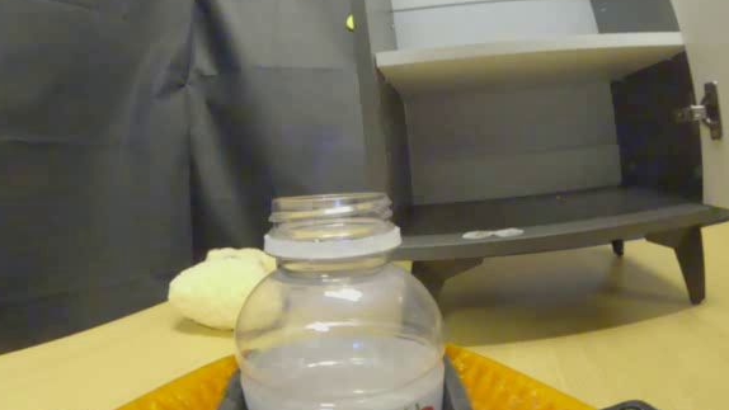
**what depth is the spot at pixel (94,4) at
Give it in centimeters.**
About 82.1 centimetres from the camera.

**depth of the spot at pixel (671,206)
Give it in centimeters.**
Its depth is about 36.2 centimetres.

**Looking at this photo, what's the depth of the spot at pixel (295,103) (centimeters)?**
Approximately 103.5 centimetres.

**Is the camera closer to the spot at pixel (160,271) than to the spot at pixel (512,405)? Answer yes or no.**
no

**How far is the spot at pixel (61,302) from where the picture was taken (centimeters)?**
Its depth is about 76.4 centimetres.

